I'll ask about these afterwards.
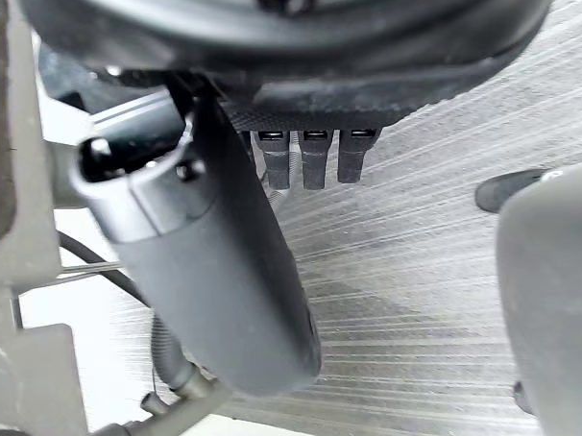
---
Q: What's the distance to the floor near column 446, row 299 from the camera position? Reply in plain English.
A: Approximately 21.6 inches.
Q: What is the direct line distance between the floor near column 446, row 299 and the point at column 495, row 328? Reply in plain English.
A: They're about 3.4 inches apart.
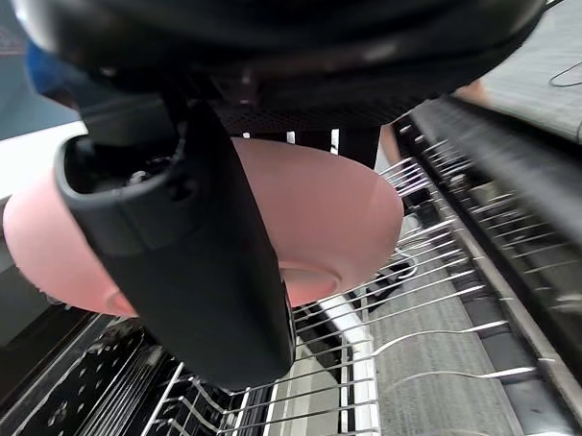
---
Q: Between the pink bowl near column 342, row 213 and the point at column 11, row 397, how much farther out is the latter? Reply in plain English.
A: Around 4.7 inches deeper.
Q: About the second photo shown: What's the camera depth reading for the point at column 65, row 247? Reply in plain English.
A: 3.4 inches or so.
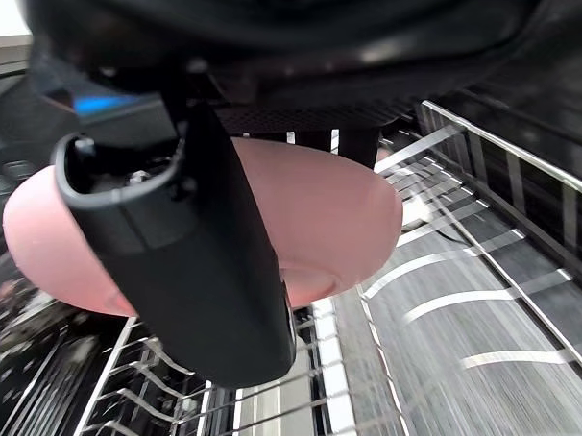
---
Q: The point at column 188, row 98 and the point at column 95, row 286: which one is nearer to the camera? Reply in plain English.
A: The point at column 188, row 98, it seems.
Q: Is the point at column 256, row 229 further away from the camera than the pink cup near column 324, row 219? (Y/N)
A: N
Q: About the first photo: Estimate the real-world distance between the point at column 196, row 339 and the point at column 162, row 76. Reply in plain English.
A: They're about 2.1 inches apart.
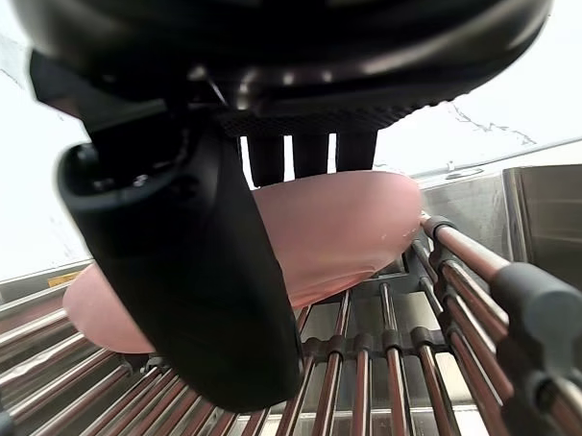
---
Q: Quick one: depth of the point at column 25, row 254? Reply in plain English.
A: Roughly 21.8 inches from the viewpoint.
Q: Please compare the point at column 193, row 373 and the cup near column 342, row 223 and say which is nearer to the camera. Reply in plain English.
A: Closer: the point at column 193, row 373
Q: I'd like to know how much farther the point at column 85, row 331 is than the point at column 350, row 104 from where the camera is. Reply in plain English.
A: Looks like 2.8 inches.
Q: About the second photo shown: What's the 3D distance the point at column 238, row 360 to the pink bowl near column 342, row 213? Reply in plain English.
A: Estimated: 1.9 inches.
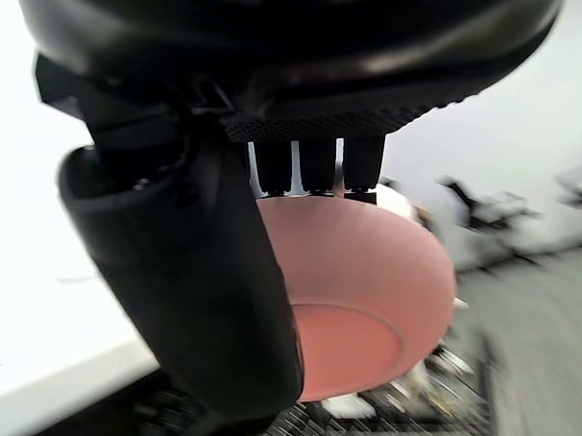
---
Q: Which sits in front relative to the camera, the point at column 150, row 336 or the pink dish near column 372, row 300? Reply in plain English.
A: It's the point at column 150, row 336.
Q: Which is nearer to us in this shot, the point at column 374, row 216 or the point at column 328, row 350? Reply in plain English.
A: The point at column 374, row 216, I think.
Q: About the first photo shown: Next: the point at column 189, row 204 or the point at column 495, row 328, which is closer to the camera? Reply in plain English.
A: That's the point at column 189, row 204.
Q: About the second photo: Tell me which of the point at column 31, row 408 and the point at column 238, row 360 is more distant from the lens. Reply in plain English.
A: Looks like the point at column 31, row 408.
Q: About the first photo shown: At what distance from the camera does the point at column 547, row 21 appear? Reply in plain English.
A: 17.2 inches or so.
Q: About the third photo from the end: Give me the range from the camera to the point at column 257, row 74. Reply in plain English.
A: Its depth is about 1.8 inches.
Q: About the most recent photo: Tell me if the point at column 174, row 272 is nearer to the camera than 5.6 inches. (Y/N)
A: Y
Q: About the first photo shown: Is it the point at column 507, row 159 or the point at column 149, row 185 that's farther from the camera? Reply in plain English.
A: The point at column 507, row 159 is further.
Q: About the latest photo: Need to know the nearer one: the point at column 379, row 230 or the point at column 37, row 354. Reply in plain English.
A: That would be the point at column 379, row 230.
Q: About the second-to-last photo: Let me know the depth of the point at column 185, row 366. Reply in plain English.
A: Close to 2.7 inches.
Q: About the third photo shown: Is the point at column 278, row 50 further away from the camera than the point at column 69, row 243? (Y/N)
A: N
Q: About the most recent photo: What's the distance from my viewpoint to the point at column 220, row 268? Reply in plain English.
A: 2.4 inches.
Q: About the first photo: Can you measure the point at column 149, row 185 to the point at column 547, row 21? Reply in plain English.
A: 25.8 inches
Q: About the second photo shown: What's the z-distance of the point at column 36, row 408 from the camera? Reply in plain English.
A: It's about 8.6 inches away.
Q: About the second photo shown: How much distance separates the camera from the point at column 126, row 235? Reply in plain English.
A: Roughly 1.9 inches from the viewpoint.
